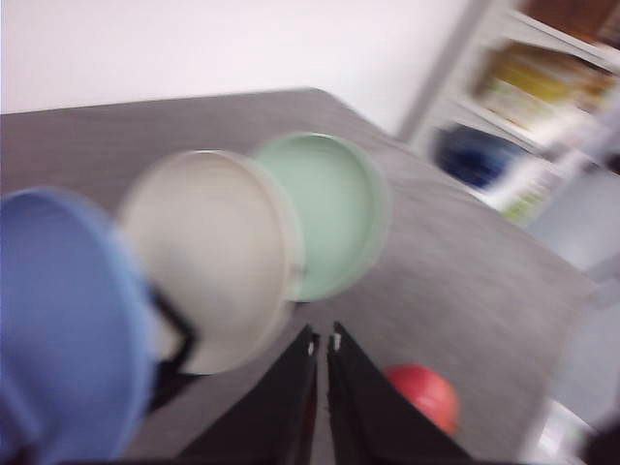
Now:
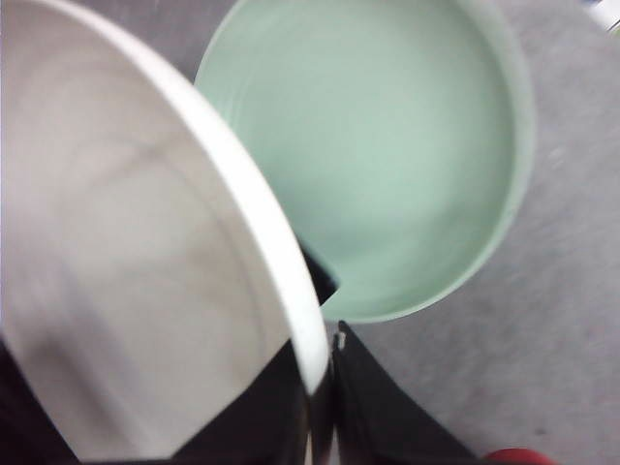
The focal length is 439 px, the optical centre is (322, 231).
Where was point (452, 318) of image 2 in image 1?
[374, 324]
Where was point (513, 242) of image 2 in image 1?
[411, 292]
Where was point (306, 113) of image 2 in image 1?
[288, 203]
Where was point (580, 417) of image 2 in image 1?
[458, 384]
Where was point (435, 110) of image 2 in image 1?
[348, 195]
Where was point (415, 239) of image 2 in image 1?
[344, 257]
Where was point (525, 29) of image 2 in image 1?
[416, 190]
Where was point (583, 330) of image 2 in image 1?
[458, 341]
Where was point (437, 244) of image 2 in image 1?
[354, 257]
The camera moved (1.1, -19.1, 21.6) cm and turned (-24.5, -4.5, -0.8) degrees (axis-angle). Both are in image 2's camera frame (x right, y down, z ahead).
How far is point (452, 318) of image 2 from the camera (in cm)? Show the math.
Match in image 1: (374, 324)
Lens distortion: small
Without the rotation = (374, 324) rotated by (24.5, 4.5, 0.8) degrees = (410, 134)
Parallax in y = 134 - 318 = -184 px
Pixels from centre = 134 - 231 = -97 px
Depth = (focal length * move down - pixels from centre * move ahead) / parallax = (439 * (-19.1) - (-97) * 21.6) / (-184) = (-8384.9 - (-2095.2)) / (-184) = -6289.7 / (-184) = 34.2 cm
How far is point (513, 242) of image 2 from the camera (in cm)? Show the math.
Match in image 1: (411, 292)
Lens distortion: small
Without the rotation = (411, 292) rotated by (24.5, 4.5, 0.8) degrees = (452, 101)
Parallax in y = 101 - 242 = -141 px
Pixels from centre = 101 - 231 = -130 px
Depth = (focal length * move down - pixels from centre * move ahead) / parallax = (439 * (-19.1) - (-130) * 21.6) / (-141) = (-8384.9 - (-2808)) / (-141) = -5576.9 / (-141) = 39.6 cm
